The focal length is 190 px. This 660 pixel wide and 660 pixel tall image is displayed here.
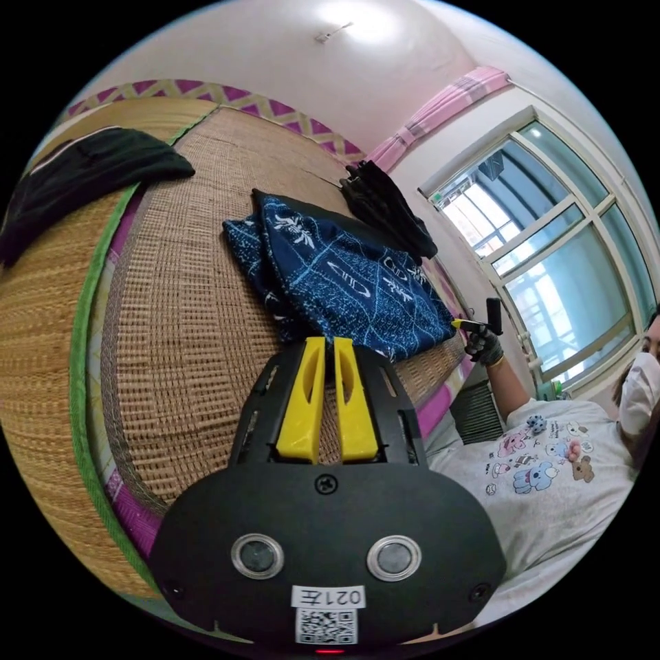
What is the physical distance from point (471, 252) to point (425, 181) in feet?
2.997

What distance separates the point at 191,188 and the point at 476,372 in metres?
2.033

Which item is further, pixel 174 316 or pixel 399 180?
pixel 399 180

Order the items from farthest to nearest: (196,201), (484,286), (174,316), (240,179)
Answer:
(484,286), (240,179), (196,201), (174,316)

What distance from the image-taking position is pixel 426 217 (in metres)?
1.537

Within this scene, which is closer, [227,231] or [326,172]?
[227,231]

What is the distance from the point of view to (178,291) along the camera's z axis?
18.2 centimetres

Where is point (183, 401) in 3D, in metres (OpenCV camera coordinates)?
(-0.140, 0.061, 0.145)

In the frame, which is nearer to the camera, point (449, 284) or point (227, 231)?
point (227, 231)

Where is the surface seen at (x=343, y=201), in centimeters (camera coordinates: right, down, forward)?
(4.6, -56.8, 69.1)

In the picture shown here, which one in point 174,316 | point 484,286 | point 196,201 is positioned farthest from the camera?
point 484,286

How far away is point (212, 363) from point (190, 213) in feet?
0.851

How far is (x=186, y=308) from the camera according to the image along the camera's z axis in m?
0.182

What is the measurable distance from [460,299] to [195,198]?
1.724m

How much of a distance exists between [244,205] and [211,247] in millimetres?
160

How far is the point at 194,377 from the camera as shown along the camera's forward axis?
16.2 cm

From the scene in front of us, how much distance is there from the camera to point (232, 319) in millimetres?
217

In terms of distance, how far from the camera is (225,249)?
25.0 cm

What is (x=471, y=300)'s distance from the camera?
138.1 cm

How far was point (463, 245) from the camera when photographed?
1368mm

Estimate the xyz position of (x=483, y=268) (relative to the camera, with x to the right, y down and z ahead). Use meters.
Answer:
(1.345, -0.609, 1.341)

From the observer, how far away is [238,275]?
24.8 centimetres

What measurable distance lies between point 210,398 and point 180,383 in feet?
0.110
